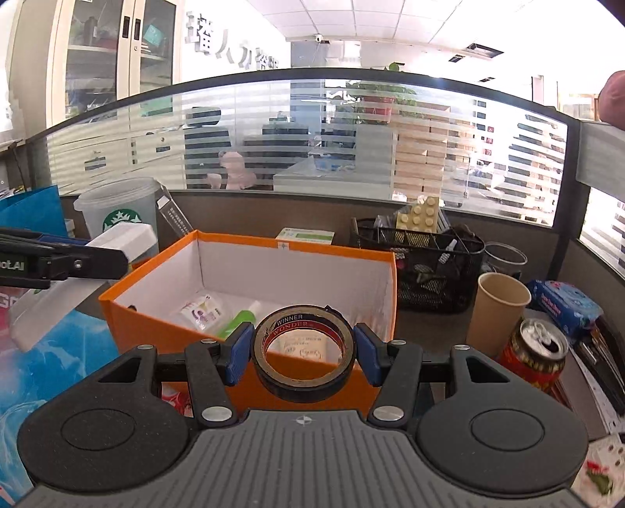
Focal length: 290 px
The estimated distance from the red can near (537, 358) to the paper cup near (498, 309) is 11.9 centimeters.
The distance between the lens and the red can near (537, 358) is 16.8 centimeters.
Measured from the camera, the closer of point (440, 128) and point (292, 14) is point (440, 128).
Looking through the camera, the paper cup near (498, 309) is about 27.9 centimeters away.
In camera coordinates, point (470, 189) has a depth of 42.9 centimeters.
